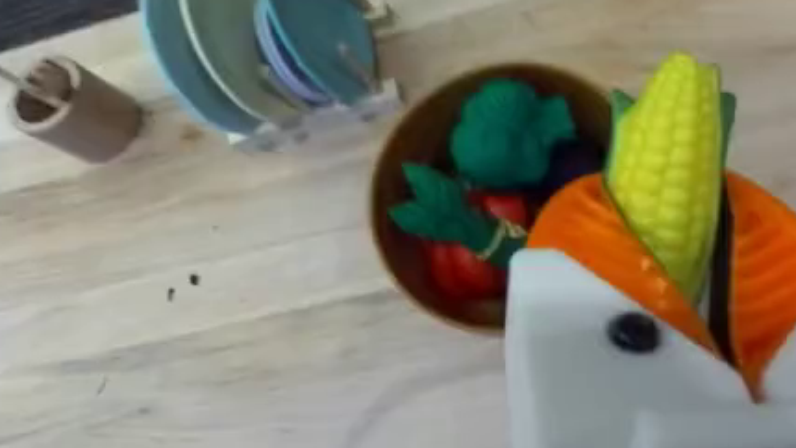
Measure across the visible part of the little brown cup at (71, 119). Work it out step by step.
Actual size ≈ 5.5 cm
Edges: (56, 145), (98, 78)
Size in the image = sqrt((98 - 56)^2 + (145 - 78)^2) = 79 px
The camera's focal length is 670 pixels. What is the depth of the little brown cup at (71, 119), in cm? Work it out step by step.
Distance from the camera = focal length * actual size / size in the image = 670 * 5.5 / 79 = 46.6 cm
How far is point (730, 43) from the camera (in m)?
0.432
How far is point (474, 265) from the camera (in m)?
0.355
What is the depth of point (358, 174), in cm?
45.6
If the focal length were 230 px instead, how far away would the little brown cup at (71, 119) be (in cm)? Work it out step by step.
Distance from the camera = focal length * actual size / size in the image = 230 * 5.5 / 79 = 16.0 cm
